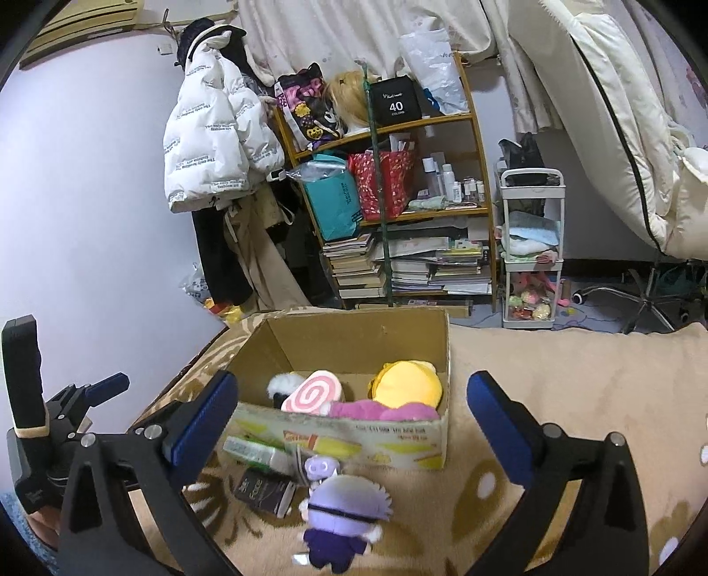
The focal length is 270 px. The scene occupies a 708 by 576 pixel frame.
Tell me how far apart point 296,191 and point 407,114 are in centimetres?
63.6

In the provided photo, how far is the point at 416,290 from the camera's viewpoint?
108.5cm

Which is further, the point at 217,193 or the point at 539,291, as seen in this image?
the point at 539,291

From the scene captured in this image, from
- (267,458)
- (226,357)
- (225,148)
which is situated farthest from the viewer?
(225,148)

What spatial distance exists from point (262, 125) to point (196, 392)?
872 millimetres

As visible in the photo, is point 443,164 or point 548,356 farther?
point 443,164

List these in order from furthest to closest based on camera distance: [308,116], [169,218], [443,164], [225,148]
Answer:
[169,218]
[443,164]
[308,116]
[225,148]

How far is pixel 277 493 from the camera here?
9.23 inches

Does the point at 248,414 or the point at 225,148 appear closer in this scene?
the point at 248,414

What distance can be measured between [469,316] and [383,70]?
101.8cm

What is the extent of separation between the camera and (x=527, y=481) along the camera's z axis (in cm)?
5.2

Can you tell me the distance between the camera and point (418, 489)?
0.223 meters

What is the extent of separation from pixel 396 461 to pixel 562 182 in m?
0.758

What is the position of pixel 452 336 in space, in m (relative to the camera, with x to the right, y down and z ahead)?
(0.156, 0.065, 0.404)

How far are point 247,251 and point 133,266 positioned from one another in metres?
0.557

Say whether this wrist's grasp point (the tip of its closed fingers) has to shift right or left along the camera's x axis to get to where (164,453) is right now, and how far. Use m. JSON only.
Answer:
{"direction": "left", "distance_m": 0.054}

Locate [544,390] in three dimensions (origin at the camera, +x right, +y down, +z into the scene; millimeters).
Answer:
(238, 119, 264)

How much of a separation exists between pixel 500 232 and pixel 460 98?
459 mm

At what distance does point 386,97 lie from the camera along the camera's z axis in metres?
0.731

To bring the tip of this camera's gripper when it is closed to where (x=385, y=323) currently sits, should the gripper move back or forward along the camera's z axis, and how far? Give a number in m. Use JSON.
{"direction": "forward", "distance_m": 0.194}

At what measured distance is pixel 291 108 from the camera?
2.612 feet

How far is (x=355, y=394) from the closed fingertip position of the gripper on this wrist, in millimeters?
246

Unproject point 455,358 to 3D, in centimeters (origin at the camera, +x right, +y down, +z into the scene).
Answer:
(14.6, 9.2, 36.3)

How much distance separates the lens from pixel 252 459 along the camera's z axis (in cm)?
24.8

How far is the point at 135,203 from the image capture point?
894mm

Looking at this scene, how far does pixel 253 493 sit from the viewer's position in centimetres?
23.6

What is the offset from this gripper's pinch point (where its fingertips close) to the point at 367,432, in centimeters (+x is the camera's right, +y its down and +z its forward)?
(1.0, 7.8, 7.8)
